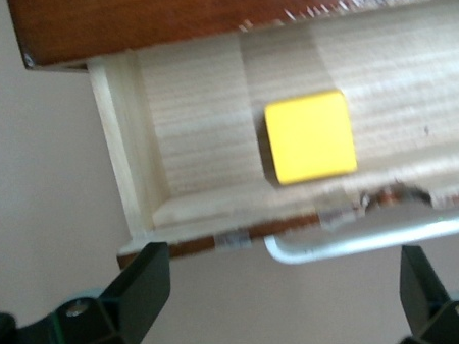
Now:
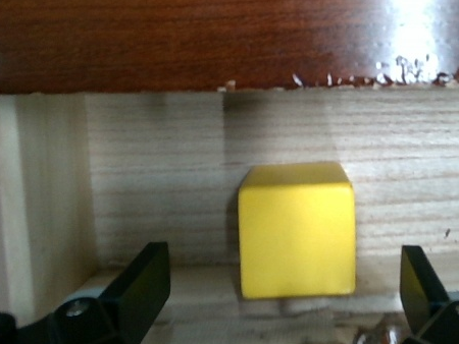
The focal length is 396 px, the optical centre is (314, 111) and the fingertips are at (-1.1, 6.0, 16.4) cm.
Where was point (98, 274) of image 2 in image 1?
[171, 198]
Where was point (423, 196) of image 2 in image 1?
[403, 105]
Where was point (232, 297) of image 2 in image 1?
[271, 189]
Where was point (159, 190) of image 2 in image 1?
[206, 130]
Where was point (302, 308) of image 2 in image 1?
[321, 188]
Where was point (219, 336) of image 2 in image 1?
[267, 210]
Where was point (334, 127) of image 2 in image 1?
[327, 63]
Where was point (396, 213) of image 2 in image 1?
[384, 120]
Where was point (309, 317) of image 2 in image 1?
[327, 190]
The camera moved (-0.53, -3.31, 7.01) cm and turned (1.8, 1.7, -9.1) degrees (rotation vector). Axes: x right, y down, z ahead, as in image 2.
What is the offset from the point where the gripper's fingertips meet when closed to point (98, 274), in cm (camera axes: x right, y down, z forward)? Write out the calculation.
Same point in image 1: (171, 198)
Lens distortion: small
Corrected for the turn = (171, 198) rotated by (-1.8, -1.7, 9.1) degrees = (143, 187)
Parallax in y = 187 − 274 = -87 px
Pixels from centre = 187 − 111 = 76 px
Depth = (focal length × move down − pixels from centre × move ahead) / parallax = (396 × (-3.31) − 76 × 7.01) / (-87) = (-1310.76 − 532.76) / (-87) = -1843.52 / (-87) = 21.2 cm
Right of the camera ≈ -11.8 cm
Down from the camera ≈ 8.8 cm
From the fingertips = (right, down, depth) − fingertips = (-11.8, 8.8, 21.2) − (-1.1, 6.0, 16.4) = (-10.7, 2.8, 4.8) cm
Between the fingers? no
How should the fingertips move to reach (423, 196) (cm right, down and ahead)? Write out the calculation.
Same point in image 1: (403, 105)
Lens distortion: small
Corrected for the turn = (403, 105) rotated by (-1.8, -1.7, 9.1) degrees = (390, 131)
Parallax in y = 131 − 196 = -65 px
Pixels from centre = 131 − 111 = 20 px
Depth = (focal length × move down − pixels from centre × move ahead) / parallax = (396 × (-3.31) − 20 × 7.01) / (-65) = (-1310.76 − 140.2) / (-65) = -1450.96 / (-65) = 22.3 cm
Right of the camera = (x − centre x) × depth / focal length = (423 − 314) × 22.3 / 396 = 6.1 cm
Down from the camera = (y − centre y) × depth / focal length = (196 − 111) × 22.3 / 396 = 4.8 cm
From the fingertips = (right, down, depth) − fingertips = (6.1, 4.8, 22.3) − (-1.1, 6.0, 16.4) = (7.2, -1.2, 5.9) cm
Between the fingers? no
